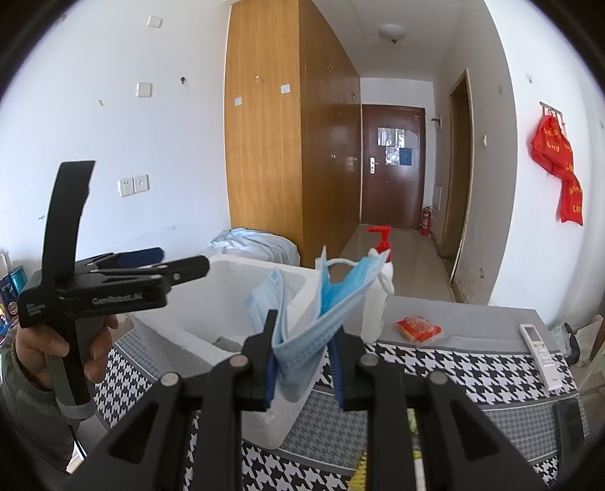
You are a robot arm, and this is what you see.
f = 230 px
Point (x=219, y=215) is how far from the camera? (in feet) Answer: 5.2 ft
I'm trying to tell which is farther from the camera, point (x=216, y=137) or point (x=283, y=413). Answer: Point (x=216, y=137)
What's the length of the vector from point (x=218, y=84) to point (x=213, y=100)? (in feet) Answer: 0.5 ft
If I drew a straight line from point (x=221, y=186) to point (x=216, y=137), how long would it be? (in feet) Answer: 1.2 ft
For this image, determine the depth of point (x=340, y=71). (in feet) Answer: 6.2 ft
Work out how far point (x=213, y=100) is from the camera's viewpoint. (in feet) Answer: 4.1 ft
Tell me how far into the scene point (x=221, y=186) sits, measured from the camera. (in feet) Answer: 5.1 ft
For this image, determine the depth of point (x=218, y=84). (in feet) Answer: 4.0 ft
